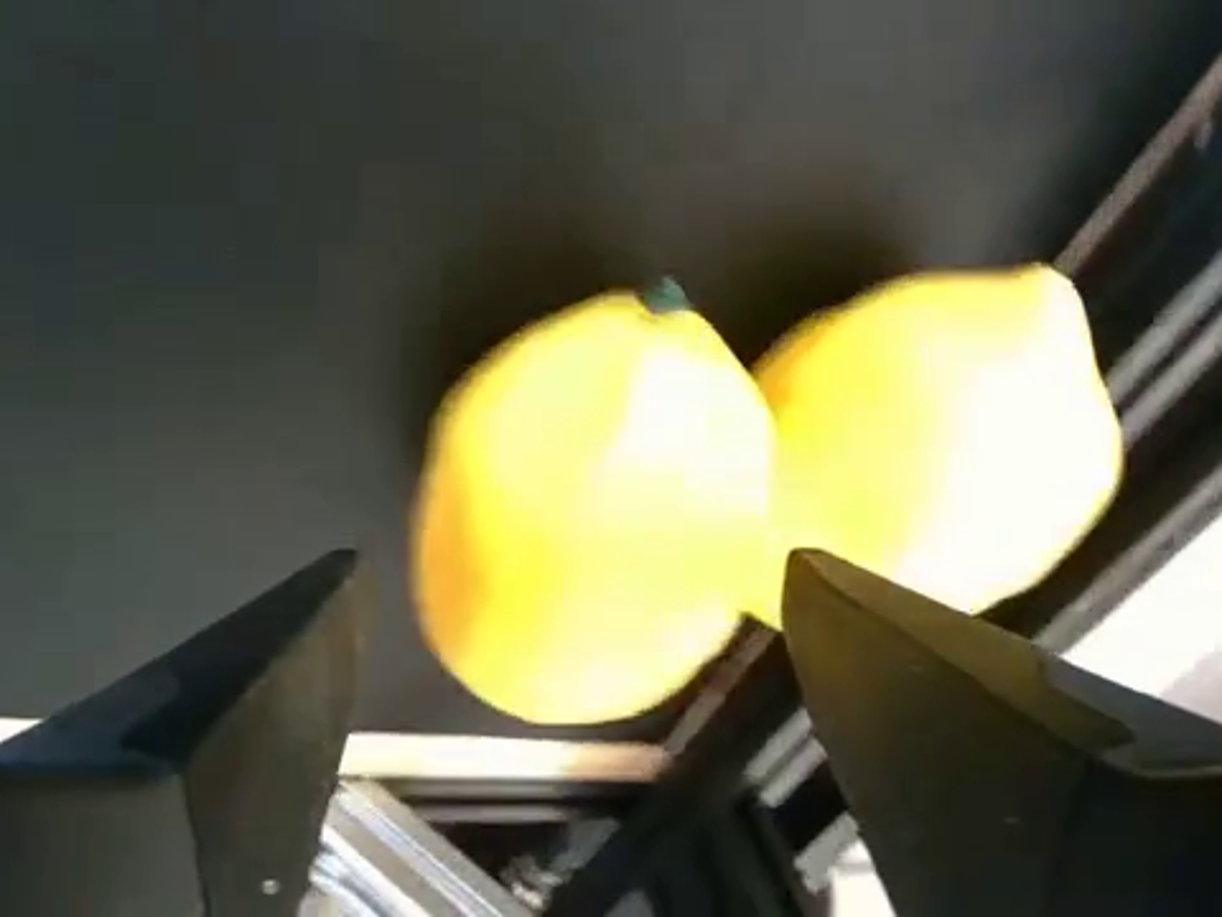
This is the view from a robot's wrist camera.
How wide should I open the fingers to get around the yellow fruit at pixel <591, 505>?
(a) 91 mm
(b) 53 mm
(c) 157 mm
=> (b) 53 mm
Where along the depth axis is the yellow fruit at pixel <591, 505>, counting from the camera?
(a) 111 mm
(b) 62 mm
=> (a) 111 mm
